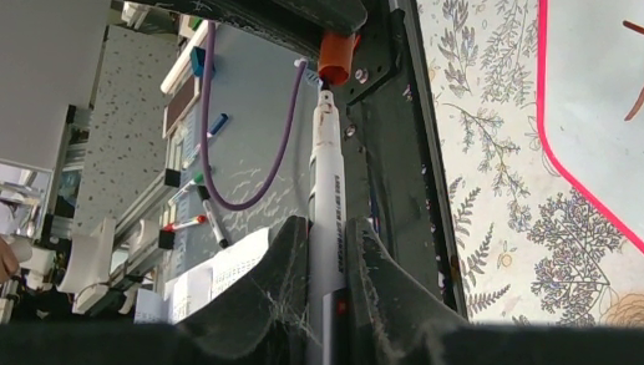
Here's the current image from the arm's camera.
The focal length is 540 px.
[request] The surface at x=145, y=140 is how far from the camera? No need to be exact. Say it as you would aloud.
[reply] two hundred forty-three centimetres
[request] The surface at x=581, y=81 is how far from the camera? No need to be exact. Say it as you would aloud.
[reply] twenty-five centimetres
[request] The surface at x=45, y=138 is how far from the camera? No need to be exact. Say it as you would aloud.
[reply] two hundred thirty-two centimetres
